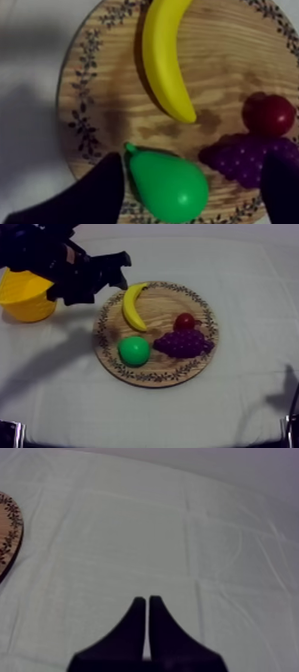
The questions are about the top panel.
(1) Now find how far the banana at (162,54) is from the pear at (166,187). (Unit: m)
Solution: roughly 0.122 m
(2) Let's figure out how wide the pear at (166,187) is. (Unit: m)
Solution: Looks like 0.077 m.
